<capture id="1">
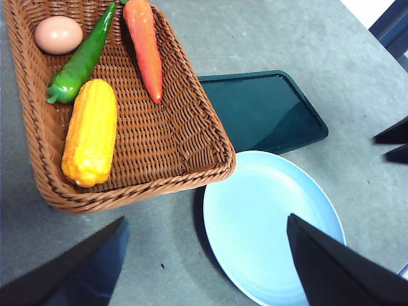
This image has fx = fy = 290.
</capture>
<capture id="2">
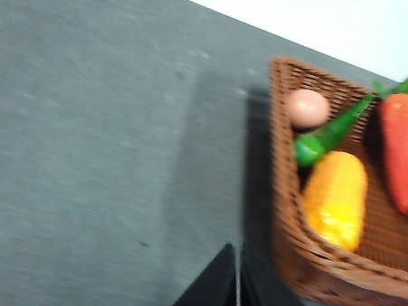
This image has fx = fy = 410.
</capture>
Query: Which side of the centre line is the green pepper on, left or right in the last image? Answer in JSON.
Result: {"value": "right"}
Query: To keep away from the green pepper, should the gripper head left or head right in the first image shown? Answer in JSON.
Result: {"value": "right"}
